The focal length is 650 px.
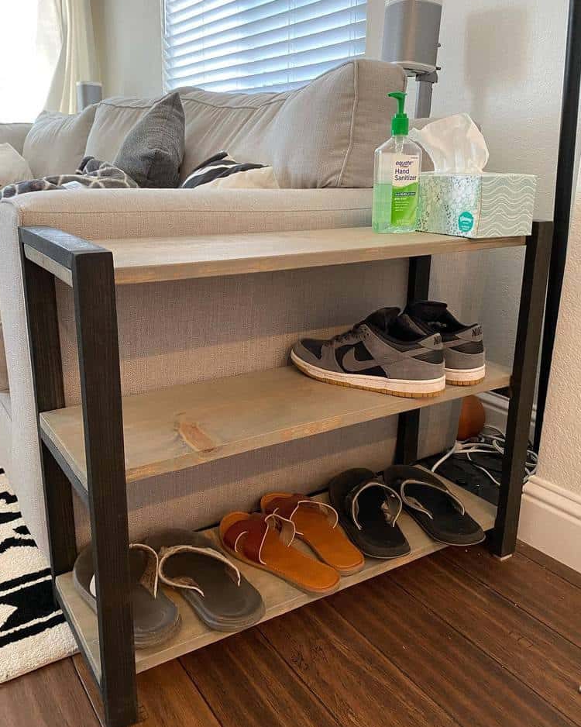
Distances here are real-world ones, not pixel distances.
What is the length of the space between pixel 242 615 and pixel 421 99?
4.48 ft

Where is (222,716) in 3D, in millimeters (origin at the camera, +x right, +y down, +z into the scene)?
(-91, 471, 867)

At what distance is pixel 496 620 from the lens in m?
1.07

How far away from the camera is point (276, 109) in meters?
1.69

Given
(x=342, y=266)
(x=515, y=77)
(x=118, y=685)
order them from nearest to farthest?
(x=118, y=685), (x=342, y=266), (x=515, y=77)

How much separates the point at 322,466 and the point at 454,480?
1.17 feet

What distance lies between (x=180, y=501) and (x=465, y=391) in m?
0.52

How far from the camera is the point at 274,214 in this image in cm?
109

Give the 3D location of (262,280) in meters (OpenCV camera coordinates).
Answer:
(-0.05, -0.14, 1.11)

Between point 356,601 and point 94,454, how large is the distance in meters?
0.59

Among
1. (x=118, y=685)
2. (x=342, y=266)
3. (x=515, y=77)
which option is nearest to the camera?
(x=118, y=685)

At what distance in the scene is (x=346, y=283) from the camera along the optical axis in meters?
1.23

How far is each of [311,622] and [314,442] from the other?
0.34 m

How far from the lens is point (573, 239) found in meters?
1.15

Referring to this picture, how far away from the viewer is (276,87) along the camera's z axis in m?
2.56

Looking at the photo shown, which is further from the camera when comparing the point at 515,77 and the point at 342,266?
the point at 515,77

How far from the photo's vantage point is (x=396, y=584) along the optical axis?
1163 millimetres

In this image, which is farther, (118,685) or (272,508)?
(272,508)

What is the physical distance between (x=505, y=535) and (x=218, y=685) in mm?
604

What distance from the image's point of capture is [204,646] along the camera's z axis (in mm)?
947

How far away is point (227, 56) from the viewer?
2824 millimetres

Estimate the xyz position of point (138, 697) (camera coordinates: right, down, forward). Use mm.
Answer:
(-208, 455, 885)

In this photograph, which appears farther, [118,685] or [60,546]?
[60,546]
